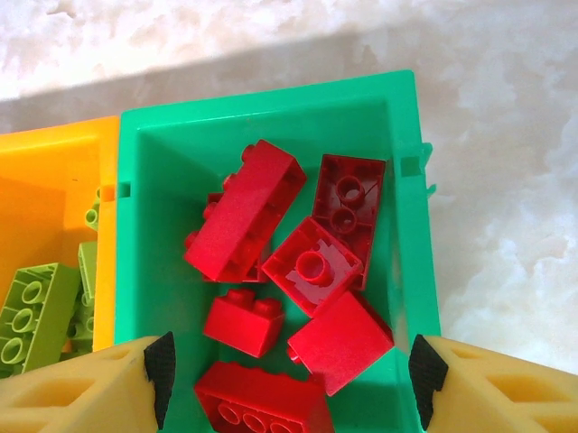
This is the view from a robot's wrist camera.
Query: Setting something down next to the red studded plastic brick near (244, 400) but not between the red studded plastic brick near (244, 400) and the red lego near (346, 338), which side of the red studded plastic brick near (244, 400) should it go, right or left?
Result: Left.
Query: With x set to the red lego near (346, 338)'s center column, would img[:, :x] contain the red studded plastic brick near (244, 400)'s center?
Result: Yes.
